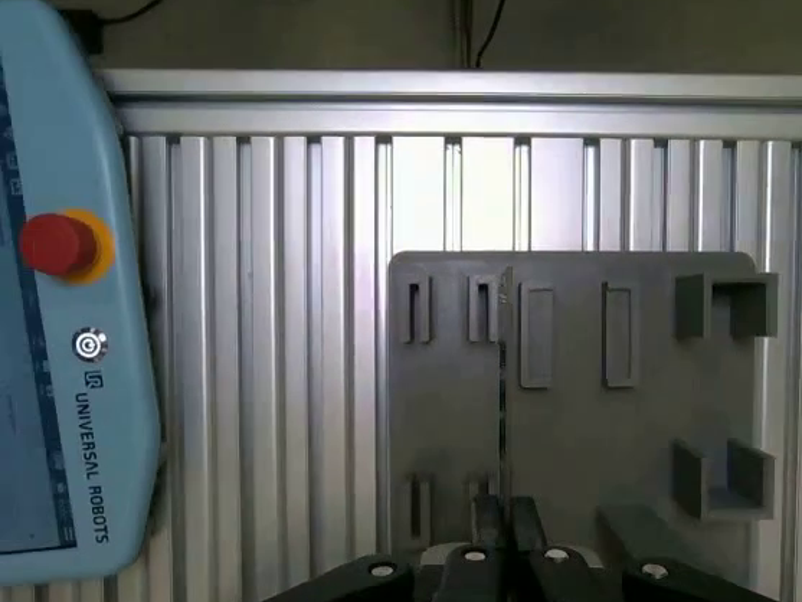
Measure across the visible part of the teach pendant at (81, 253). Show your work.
Physical span ~ 27.1 cm
Edges: (81, 52), (81, 578)
Span in pixels = 578 - 52 = 526 px
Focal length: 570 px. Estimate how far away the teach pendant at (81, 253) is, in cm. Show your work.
Depth = focal length * physical span / span in pixels = 570 * 27.1 / 526 = 29.4 cm
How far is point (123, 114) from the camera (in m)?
0.321
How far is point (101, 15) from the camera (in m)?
1.171
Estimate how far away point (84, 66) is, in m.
0.283
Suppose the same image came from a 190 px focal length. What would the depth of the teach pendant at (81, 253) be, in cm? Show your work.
Depth = focal length * physical span / span in pixels = 190 * 27.1 / 526 = 9.8 cm
